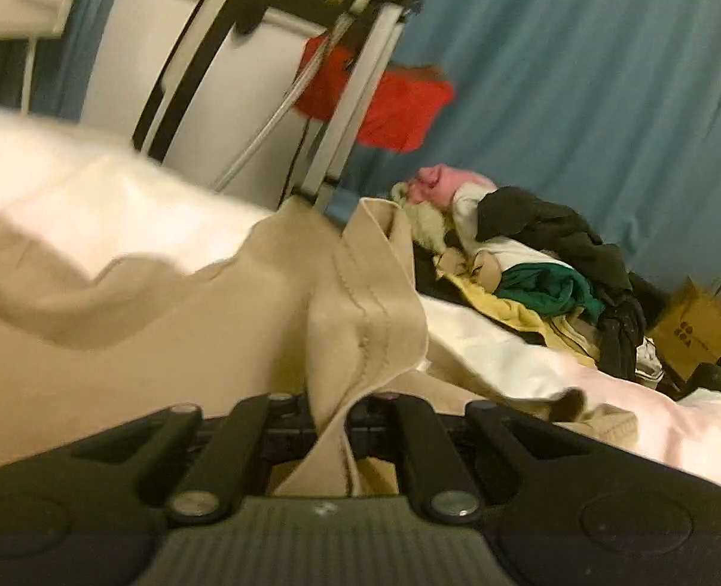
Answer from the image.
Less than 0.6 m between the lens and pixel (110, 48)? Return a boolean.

false

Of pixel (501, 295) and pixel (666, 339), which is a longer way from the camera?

pixel (666, 339)

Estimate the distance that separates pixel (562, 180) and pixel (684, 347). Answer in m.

0.77 m

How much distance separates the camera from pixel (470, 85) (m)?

1.23 m

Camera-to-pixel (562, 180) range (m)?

1.34 m

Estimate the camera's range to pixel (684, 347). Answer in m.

1.28 m

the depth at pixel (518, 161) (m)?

1.33 m

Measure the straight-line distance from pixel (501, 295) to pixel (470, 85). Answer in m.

0.67 m

